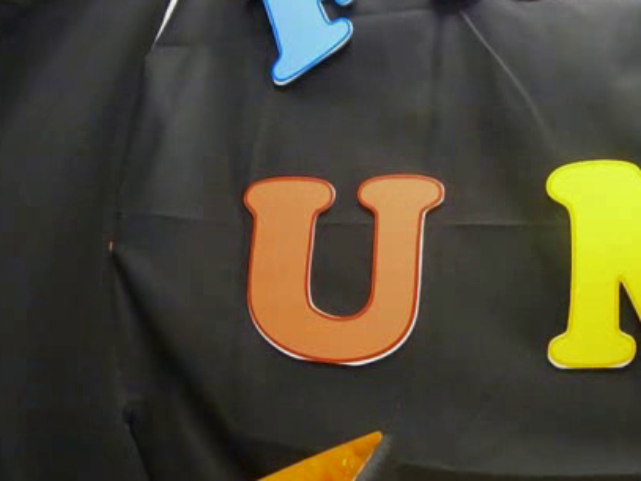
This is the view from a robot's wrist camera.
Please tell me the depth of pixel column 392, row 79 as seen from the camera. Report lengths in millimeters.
662 millimeters

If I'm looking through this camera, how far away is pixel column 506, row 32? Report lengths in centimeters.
58.4 centimeters

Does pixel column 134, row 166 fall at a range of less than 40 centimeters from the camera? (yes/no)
No

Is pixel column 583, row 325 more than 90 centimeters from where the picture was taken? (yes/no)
No

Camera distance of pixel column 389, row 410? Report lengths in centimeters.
60.1 centimeters

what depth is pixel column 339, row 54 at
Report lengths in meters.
0.717 meters

